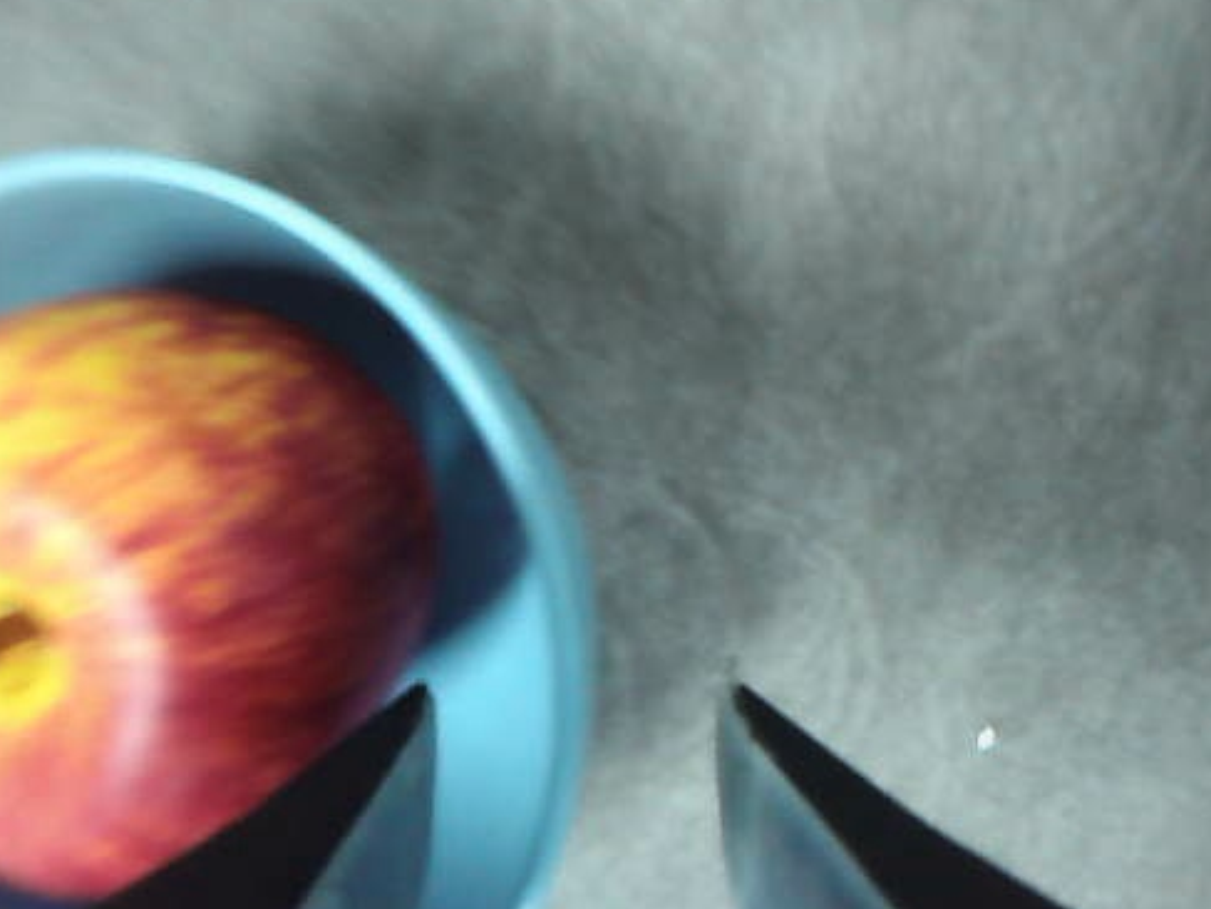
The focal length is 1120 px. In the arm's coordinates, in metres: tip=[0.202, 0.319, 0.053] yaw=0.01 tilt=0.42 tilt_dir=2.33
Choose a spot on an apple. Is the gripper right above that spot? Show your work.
Apple: at (95, 574)
Where the gripper would land: (584, 711)
Gap right in the image ≈ -0.047 m
Gap up in the image ≈ 0.017 m
Image right, in the arm's axes = (cos(yaw), sin(yaw)) = (cos(0.01), sin(0.01)) = (1.000, 0.010)
Image up, in the arm's axes = (-sin(yaw), cos(yaw)) = (-0.010, 1.000)
Move = gap right × image right + gap up × image up = -0.047 × (1.000, 0.010) + 0.017 × (-0.010, 1.000) = (-0.047, 0.017) m
Goal = tip + move = (0.202, 0.319) + (-0.047, 0.017) = (0.155, 0.336) m
Length of the move = √((-0.047)² + 0.017²) = 0.050 m
Lined up (within 0.02 m)? 0.050 ≥ 0.02, so no
